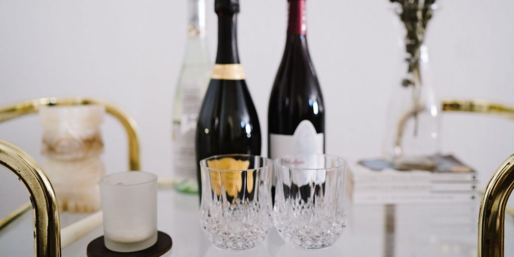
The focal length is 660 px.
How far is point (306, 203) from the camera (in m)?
0.762
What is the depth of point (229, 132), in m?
0.864
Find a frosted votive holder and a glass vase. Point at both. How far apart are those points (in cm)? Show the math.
Frosted votive holder: pixel (129, 210), depth ≈ 74.6 cm
Glass vase: pixel (412, 98), depth ≈ 94.3 cm
Difference in the image plane ≈ 39.3 cm
Depth difference = 94.3 - 74.6 = 19.7 cm
Distance = √(difference in the image plane² + depth difference²) = √(39.3² + 19.7²) = 44.0 cm
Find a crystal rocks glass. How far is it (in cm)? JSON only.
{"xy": [236, 199], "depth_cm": 75.1}
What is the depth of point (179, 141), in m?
0.951
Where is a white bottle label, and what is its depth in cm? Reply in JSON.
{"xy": [187, 133], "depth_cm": 94.3}
